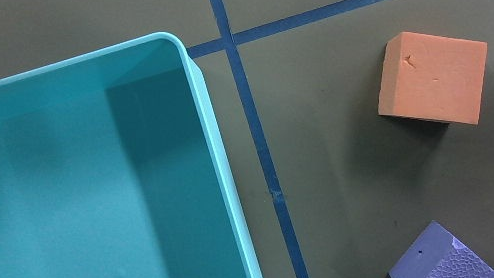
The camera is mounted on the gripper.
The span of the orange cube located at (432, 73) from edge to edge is 7 centimetres.
